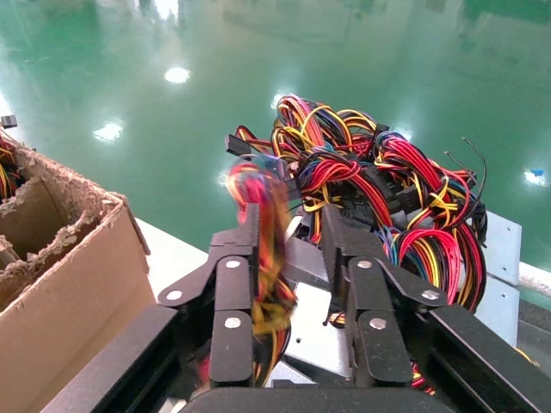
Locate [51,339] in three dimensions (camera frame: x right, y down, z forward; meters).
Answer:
(-0.240, 0.142, 0.392)

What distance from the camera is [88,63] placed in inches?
100.00

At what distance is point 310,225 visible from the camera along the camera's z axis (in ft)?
1.208

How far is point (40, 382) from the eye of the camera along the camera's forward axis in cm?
40.3

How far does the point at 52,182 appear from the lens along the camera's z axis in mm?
472

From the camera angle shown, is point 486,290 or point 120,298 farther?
point 120,298

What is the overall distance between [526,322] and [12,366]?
1.903 feet

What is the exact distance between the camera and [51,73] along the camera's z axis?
241.7cm

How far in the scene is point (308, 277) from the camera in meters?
0.334

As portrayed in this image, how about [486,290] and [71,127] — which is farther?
[71,127]

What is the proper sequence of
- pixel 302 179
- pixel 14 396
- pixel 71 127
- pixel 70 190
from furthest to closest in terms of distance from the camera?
pixel 71 127 > pixel 70 190 > pixel 14 396 > pixel 302 179

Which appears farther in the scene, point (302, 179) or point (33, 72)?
point (33, 72)

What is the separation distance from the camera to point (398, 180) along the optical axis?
1.100 feet

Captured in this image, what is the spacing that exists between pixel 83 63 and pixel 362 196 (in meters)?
2.791

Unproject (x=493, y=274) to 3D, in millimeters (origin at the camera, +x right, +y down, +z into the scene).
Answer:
(205, 64, 354)

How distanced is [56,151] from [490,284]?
2.085m

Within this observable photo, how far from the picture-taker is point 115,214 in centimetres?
41.9

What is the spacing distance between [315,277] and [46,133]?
84.40 inches

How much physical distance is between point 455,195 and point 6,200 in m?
0.508

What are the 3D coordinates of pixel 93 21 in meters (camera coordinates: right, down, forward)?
(-1.472, -1.493, 2.998)

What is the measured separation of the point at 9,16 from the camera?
296.4cm

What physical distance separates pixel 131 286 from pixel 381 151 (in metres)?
0.370

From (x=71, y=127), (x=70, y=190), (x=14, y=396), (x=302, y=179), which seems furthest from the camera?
(x=71, y=127)
